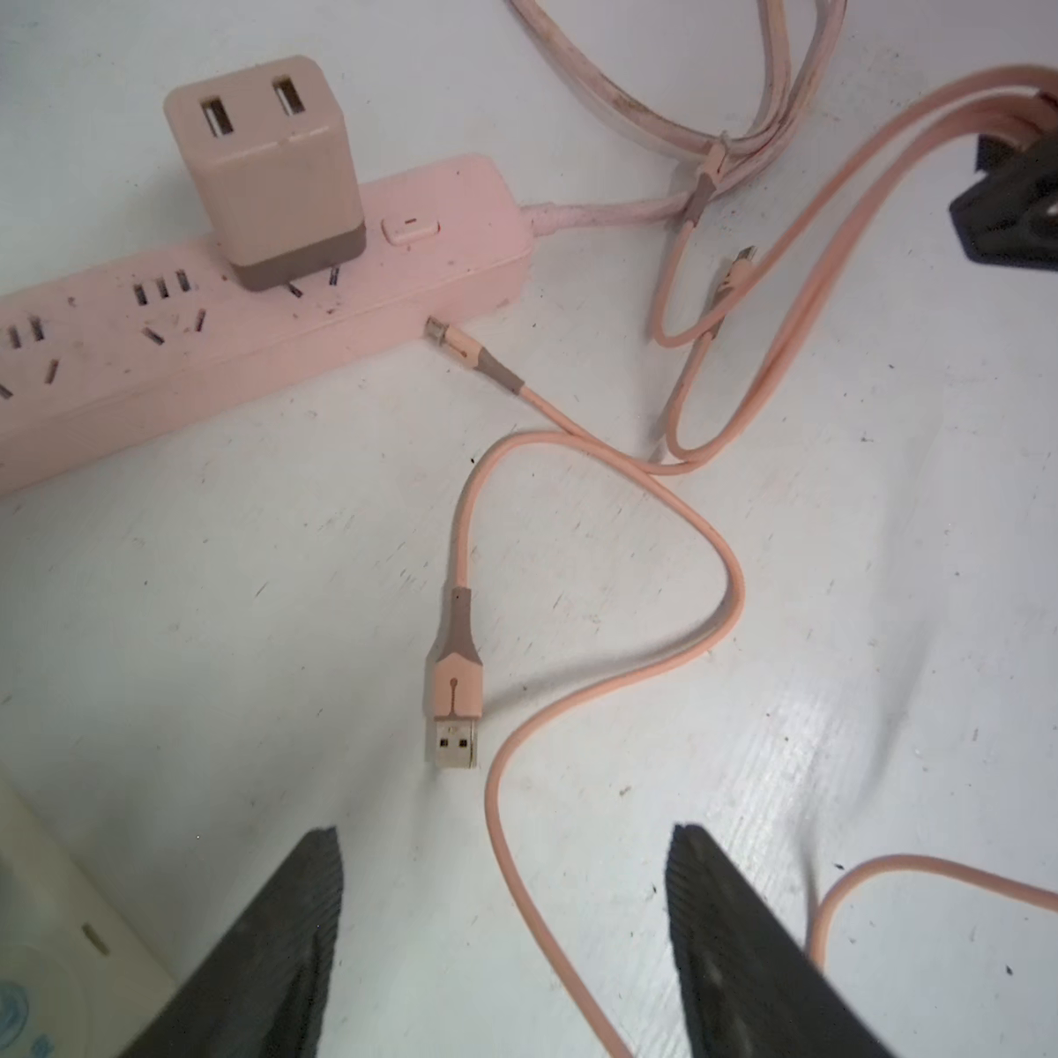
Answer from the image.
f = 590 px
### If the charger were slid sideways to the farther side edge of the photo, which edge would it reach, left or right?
Right

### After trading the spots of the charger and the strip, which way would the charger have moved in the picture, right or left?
Left

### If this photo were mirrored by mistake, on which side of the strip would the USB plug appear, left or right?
Left

